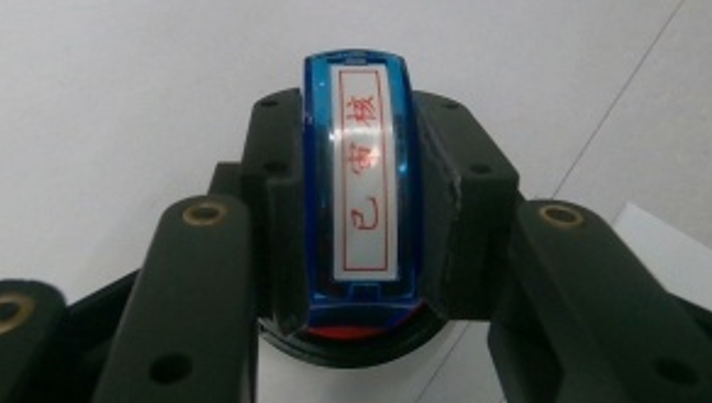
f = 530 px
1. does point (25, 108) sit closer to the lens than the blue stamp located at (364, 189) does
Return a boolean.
False
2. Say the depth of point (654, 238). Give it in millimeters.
150 mm
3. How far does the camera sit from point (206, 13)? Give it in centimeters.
17.5 cm
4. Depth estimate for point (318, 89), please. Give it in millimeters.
108 mm
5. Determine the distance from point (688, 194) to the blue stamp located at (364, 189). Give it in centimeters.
10.3 cm
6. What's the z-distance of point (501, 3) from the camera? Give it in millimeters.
171 mm
